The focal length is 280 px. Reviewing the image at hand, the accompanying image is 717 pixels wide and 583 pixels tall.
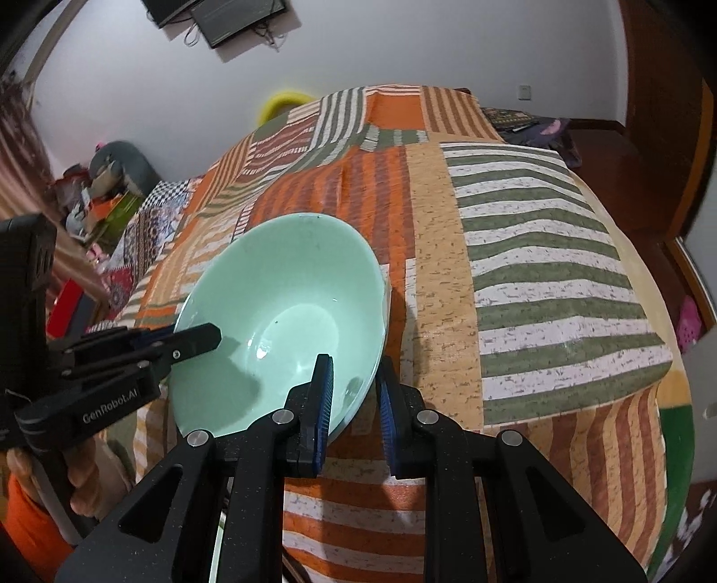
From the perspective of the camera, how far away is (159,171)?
130.1cm

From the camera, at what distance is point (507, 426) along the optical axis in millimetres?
97

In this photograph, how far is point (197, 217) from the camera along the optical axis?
16.71 inches

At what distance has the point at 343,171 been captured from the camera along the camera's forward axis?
24.7cm

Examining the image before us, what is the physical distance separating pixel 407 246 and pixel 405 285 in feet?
0.104

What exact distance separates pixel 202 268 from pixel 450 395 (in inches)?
11.07

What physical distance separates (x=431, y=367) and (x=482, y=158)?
185 millimetres

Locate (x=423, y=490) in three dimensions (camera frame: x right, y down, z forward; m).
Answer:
(0.032, 0.085, 0.098)

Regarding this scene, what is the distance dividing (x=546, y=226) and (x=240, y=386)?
228mm

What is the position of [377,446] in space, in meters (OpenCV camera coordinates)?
(0.013, 0.070, 0.118)

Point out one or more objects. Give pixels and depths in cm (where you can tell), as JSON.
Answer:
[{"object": "yellow ring", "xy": [282, 101]}, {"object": "tablecloth", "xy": [538, 269], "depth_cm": 13.2}]

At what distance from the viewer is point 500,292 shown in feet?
0.445

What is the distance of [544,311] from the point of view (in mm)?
119

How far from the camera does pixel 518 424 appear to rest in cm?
9.5

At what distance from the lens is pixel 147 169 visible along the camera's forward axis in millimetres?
1181

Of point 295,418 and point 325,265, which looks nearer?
point 295,418

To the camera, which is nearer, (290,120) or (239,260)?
(239,260)

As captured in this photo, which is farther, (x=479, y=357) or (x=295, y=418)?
(x=479, y=357)
